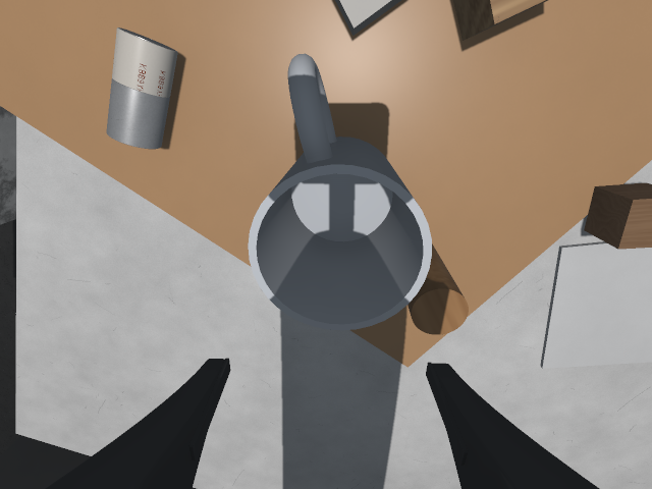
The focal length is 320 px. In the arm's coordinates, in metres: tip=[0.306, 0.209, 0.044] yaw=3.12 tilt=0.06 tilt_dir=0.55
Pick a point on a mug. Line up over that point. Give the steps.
Mug: pixel (337, 224)
Going straight down, the gripper lands at: (337, 236)
Gap right in the picture ≈ 0.000 m
Gap up in the picture ≈ 0.007 m
Picture right, in the arm's axes = (cos(yaw), sin(yaw)) = (cos(3.12), sin(3.12)) = (-1.000, 0.022)
Picture up, in the arm's axes = (-sin(yaw), cos(yaw)) = (-0.022, -1.000)
Move = gap right * picture right + gap up * picture up = 0.000 * (-1.000, 0.022) + 0.007 * (-0.022, -1.000) = (0.000, -0.007) m
New position = tip + move = (0.306, 0.209) + (0.000, -0.007) = (0.306, 0.202) m
Distance to move = sqrt(0.000^2 + (-0.007)^2) = 0.007 m
Lined up to begin with (within 0.02 m)? 0.007 < 0.02, so yes
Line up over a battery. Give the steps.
Battery: pixel (140, 90)
Going straight down, the gripper lands at: (337, 236)
Gap right in the picture ≈ -0.098 m
Gap up in the picture ≈ 0.080 m
Picture right, in the arm's axes = (cos(yaw), sin(yaw)) = (cos(3.12), sin(3.12)) = (-1.000, 0.022)
Picture up, in the arm's axes = (-sin(yaw), cos(yaw)) = (-0.022, -1.000)
Move = gap right * picture right + gap up * picture up = -0.098 * (-1.000, 0.022) + 0.080 * (-0.022, -1.000) = (0.096, -0.082) m
New position = tip + move = (0.306, 0.209) + (0.096, -0.082) = (0.402, 0.127) m
Distance to move = sqrt(0.096^2 + (-0.082)^2) = 0.126 m
Lined up to begin with (within 0.02 m)? 0.126 >= 0.02, so no
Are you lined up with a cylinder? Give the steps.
Cylinder: pixel (438, 301)
Going straight down, the gripper lands at: (337, 236)
Gap right in the picture ≈ 0.047 m
Gap up in the picture ≈ -0.005 m
Picture right, in the arm's axes = (cos(yaw), sin(yaw)) = (cos(3.12), sin(3.12)) = (-1.000, 0.022)
Picture up, in the arm's axes = (-sin(yaw), cos(yaw)) = (-0.022, -1.000)
Move = gap right * picture right + gap up * picture up = 0.047 * (-1.000, 0.022) + (-0.005) * (-0.022, -1.000) = (-0.047, 0.006) m
New position = tip + move = (0.306, 0.209) + (-0.047, 0.006) = (0.259, 0.215) m
Distance to move = sqrt((-0.047)^2 + 0.006^2) = 0.047 m
Lined up (within 0.02 m)? 0.047 >= 0.02, so no
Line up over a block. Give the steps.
Block: pixel (621, 215)
Going straight down, the gripper lands at: (337, 236)
Gap right in the picture ≈ 0.146 m
Gap up in the picture ≈ 0.026 m
Picture right, in the arm's axes = (cos(yaw), sin(yaw)) = (cos(3.12), sin(3.12)) = (-1.000, 0.022)
Picture up, in the arm's axes = (-sin(yaw), cos(yaw)) = (-0.022, -1.000)
Move = gap right * picture right + gap up * picture up = 0.146 * (-1.000, 0.022) + 0.026 * (-0.022, -1.000) = (-0.147, -0.023) m
New position = tip + move = (0.306, 0.209) + (-0.147, -0.023) = (0.159, 0.186) m
Distance to move = sqrt((-0.147)^2 + (-0.023)^2) = 0.149 m
Lined up to begin with (within 0.02 m)? 0.149 >= 0.02, so no
